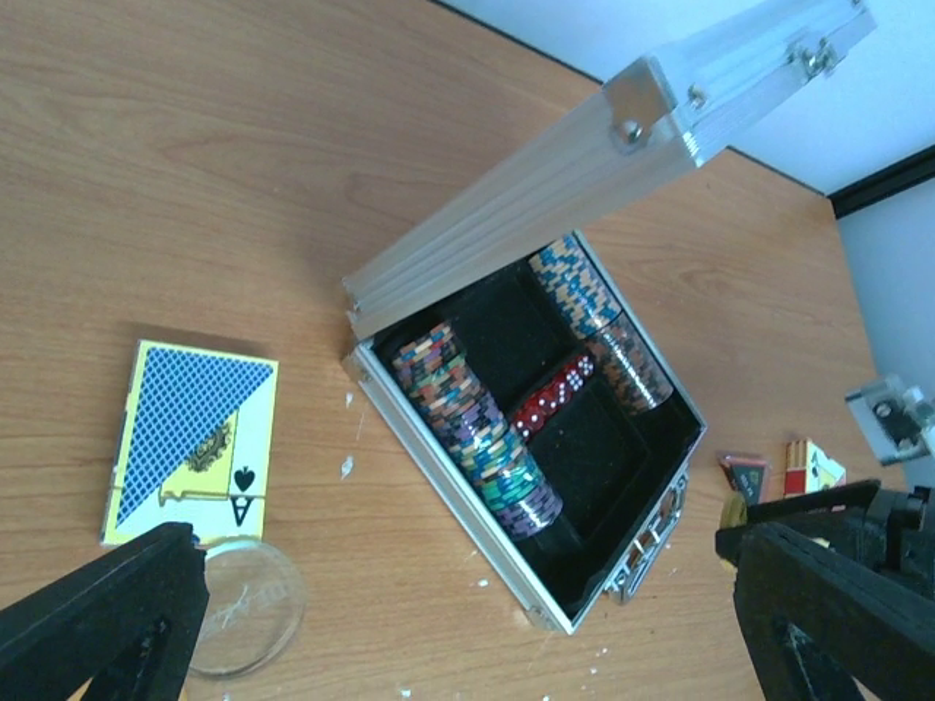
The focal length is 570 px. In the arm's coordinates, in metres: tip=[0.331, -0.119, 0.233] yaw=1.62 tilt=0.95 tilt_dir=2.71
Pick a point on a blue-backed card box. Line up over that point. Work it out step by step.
Blue-backed card box: at (190, 438)
Where the gripper would land: (222, 568)
Offset right in the image ≈ -0.025 m
Offset up in the image ≈ 0.056 m
Image right, in the arm's axes = (cos(yaw), sin(yaw)) = (cos(1.62), sin(1.62)) = (-0.049, 0.999)
Image up, in the arm's axes = (-sin(yaw), cos(yaw)) = (-0.999, -0.049)
Move = offset right * image right + offset up * image up = -0.025 * (-0.049, 0.999) + 0.056 * (-0.999, -0.049) = (-0.055, -0.028) m
New position = tip + move = (0.331, -0.119) + (-0.055, -0.028) = (0.276, -0.147) m
Length of the move = sqrt((-0.055)^2 + (-0.028)^2) = 0.062 m
Lined up before moving (within 0.02 m)? 0.062 >= 0.02, so no
